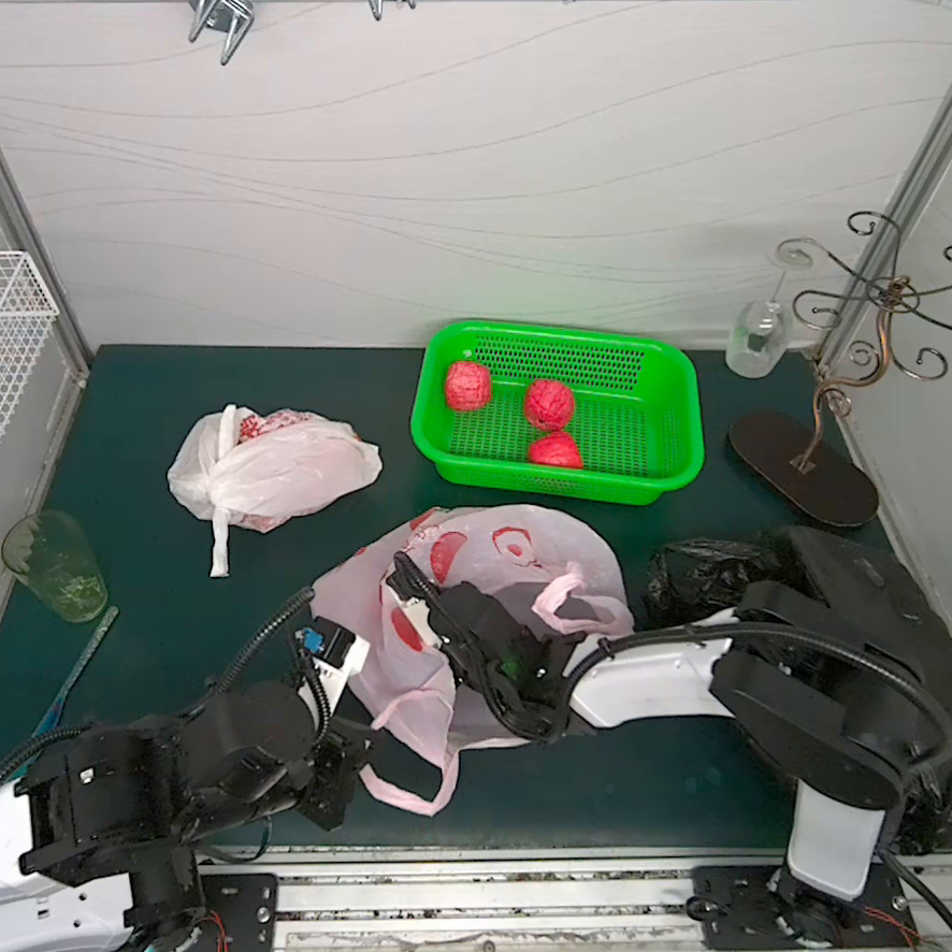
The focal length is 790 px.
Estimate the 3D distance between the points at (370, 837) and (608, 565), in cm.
37.7
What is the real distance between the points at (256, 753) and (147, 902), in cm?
25.7
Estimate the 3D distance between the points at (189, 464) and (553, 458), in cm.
46.9
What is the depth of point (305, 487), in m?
0.969
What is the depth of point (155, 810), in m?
0.497
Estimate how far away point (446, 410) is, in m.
1.160
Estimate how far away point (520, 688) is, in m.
0.705
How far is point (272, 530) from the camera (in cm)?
102.2
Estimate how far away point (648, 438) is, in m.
1.131
